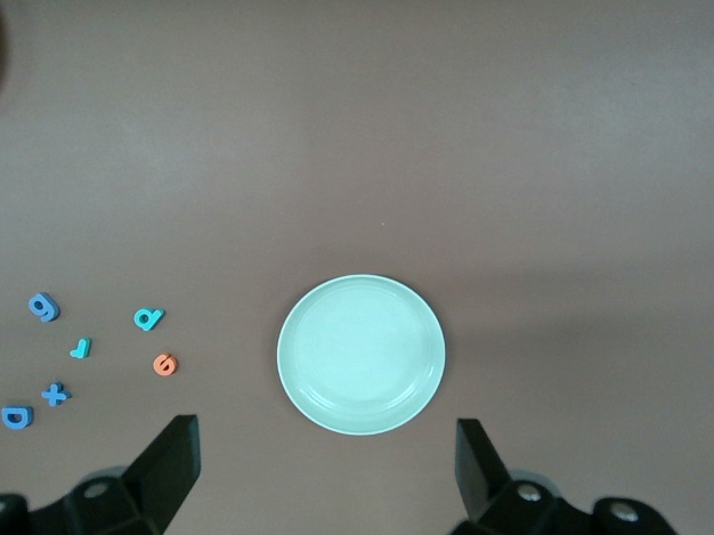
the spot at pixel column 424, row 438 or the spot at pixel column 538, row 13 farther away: the spot at pixel column 424, row 438
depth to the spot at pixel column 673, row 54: 48.5cm
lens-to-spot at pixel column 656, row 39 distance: 48.2cm
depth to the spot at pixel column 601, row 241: 52.0cm
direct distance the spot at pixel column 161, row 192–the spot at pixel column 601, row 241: 52.1cm
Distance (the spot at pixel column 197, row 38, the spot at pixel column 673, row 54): 52.9cm
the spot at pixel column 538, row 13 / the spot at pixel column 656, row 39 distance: 13.5cm
